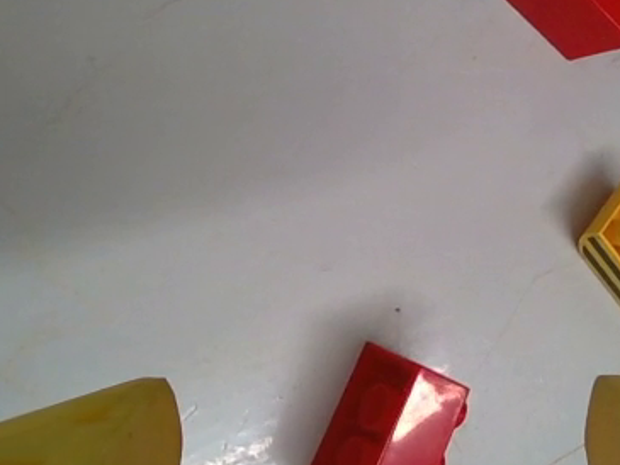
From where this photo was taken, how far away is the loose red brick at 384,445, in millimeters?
181
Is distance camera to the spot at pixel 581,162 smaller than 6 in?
no
